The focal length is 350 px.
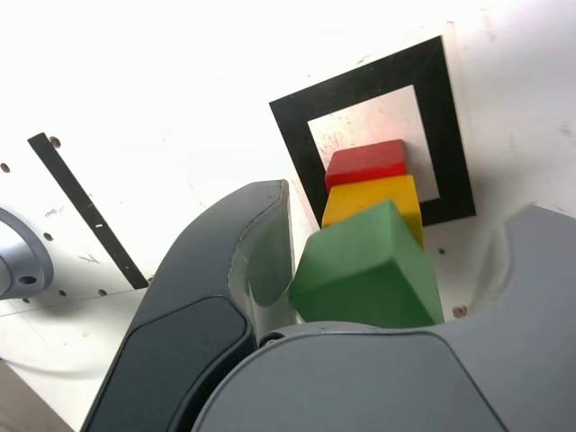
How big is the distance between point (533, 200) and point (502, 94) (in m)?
0.066

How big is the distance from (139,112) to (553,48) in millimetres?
235

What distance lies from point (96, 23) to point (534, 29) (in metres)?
0.237

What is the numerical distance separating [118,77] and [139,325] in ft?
0.670

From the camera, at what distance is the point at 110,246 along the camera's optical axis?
30.1 cm

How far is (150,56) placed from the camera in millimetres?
212

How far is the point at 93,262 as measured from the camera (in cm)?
31.7

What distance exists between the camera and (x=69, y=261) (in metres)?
0.324

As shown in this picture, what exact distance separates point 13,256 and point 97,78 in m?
0.192

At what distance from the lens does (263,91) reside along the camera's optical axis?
0.207 m

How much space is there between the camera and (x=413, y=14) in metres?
0.172

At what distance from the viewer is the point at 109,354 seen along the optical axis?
15.22 inches

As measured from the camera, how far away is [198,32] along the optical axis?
19.9cm

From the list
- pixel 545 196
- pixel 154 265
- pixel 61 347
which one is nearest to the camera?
pixel 545 196

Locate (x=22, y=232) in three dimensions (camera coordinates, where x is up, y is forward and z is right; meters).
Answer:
(-0.014, 0.309, -0.233)

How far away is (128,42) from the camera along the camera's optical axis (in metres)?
0.211

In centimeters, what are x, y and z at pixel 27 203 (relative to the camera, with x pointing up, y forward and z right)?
(1.1, 29.9, -22.2)

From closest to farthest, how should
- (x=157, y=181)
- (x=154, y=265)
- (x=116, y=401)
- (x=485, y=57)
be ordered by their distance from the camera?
(x=116, y=401)
(x=485, y=57)
(x=157, y=181)
(x=154, y=265)

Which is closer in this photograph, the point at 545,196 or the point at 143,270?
the point at 545,196

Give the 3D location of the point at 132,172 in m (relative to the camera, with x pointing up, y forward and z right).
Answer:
(0.033, 0.258, -0.112)

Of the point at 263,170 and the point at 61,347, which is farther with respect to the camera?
the point at 61,347

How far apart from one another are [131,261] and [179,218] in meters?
0.074

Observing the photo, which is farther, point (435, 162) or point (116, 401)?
point (435, 162)
